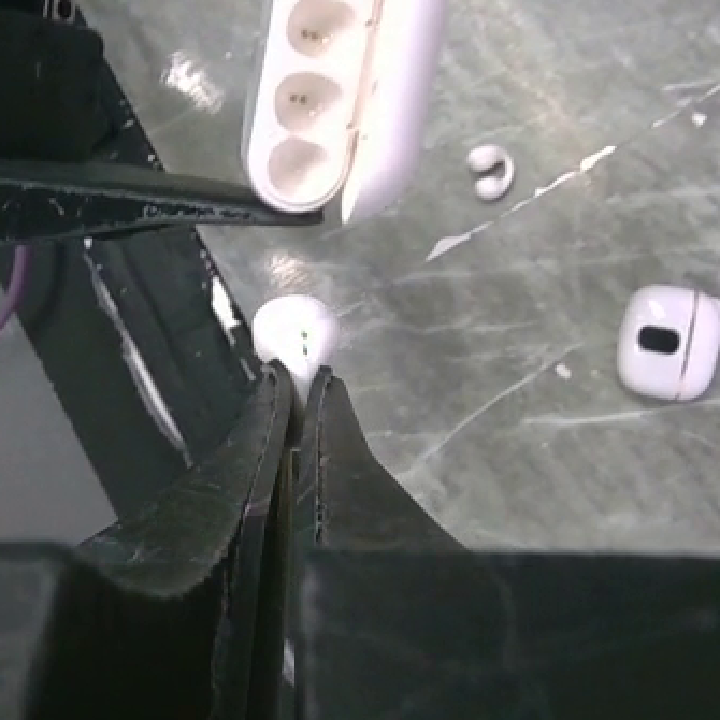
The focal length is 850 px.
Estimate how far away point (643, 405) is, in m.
0.42
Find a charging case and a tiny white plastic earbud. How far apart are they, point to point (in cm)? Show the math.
Charging case: pixel (355, 1), depth ≈ 19.0 cm
Tiny white plastic earbud: pixel (295, 329), depth ≈ 14.6 cm
Difference in the image plane ≈ 7.3 cm
Depth difference = 19.0 − 14.6 = 4.4 cm
Straight-line distance = √(difference in the image plane² + depth difference²) = √(7.3² + 4.4²) = 8.5 cm
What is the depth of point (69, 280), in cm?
48.9
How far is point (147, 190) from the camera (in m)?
0.20
